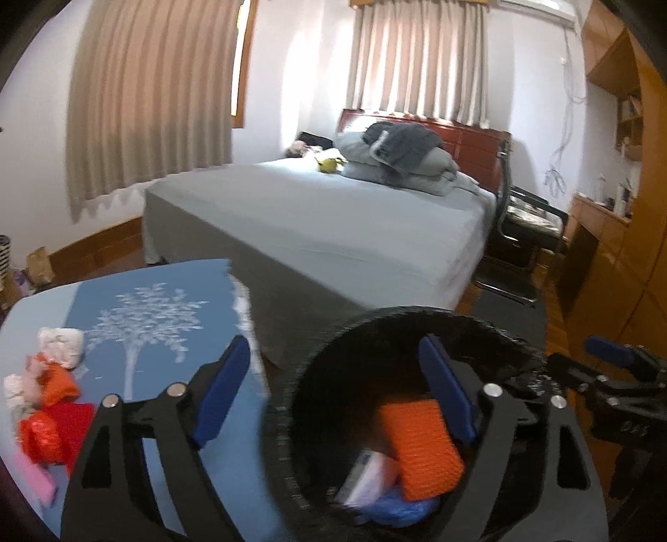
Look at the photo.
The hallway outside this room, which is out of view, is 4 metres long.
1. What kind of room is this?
A bedroom
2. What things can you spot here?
There is a bed with pillows, curtains, a black chair, wooden furniture, a black-lined bin with an orange item inside, and a blue-covered table with red, orange, white and pink items.
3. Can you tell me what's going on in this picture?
A gripper is positioned in front of a black-lined bin and a blue-covered table holding small colourful items, with a bed behind them.
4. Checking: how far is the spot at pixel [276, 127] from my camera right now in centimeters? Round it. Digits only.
247
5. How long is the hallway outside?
The hallway is 4 metres long.
